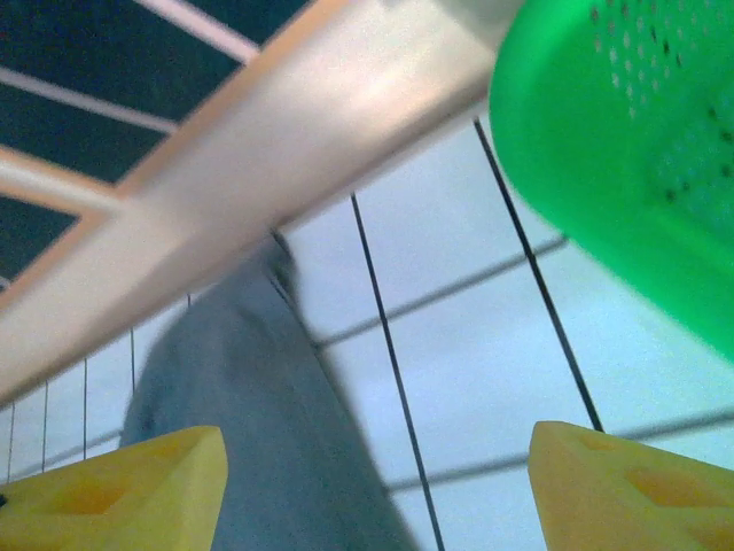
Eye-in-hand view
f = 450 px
I'd like the distance from the camera to the surface at [254, 290].
Roughly 369 mm.

How far is the surface at [700, 506] from the surface at [254, 290]?
Roughly 338 mm.

between the surface at [21, 499] and the surface at [602, 41] which is further from camera
The surface at [602, 41].

Next: the surface at [272, 513] or the surface at [700, 506], which is closer to the camera?
The surface at [700, 506].

I'd like the distance from the camera to the surface at [242, 115].
Roughly 273 mm.

